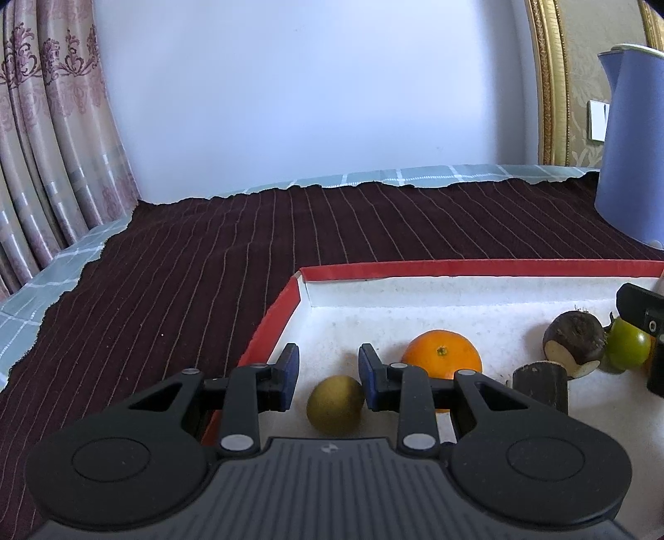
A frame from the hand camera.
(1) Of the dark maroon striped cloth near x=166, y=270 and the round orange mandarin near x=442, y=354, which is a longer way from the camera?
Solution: the dark maroon striped cloth
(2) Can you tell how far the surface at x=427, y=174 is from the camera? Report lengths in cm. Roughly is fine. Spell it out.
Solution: forty-six centimetres
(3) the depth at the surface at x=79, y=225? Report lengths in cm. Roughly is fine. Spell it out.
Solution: seventy centimetres
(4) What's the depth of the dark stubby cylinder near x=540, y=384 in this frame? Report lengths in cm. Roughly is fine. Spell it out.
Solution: eleven centimetres
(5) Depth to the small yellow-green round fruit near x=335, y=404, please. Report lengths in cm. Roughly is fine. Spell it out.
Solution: thirteen centimetres
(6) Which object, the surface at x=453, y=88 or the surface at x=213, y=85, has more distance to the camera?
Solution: the surface at x=213, y=85
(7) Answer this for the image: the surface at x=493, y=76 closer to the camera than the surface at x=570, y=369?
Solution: nope
